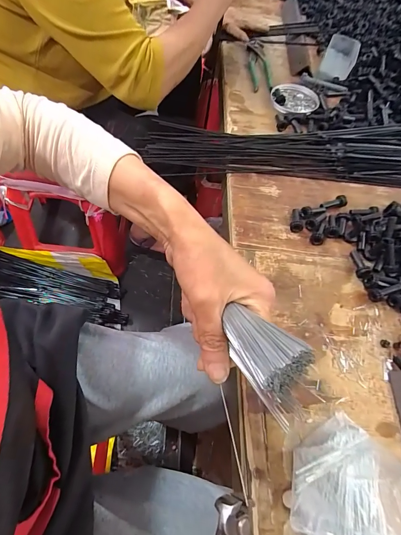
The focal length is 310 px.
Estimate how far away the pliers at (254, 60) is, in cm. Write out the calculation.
Opposite edges: (259, 41), (270, 92)
Real size across the view ≈ 11.0 cm
Size in the image = √((270 − 259)² + (92 − 41)²) = 52 px
Depth = focal length × real size / size in the image = 310 × 11.0 / 52 = 65.6 cm
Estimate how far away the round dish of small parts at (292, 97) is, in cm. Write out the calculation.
Opposite edges: (271, 98), (319, 98)
Real size across the view ≈ 9.4 cm
Size in the image = 319 − 271 = 48 px
Depth = focal length × real size / size in the image = 310 × 9.4 / 48 = 60.7 cm
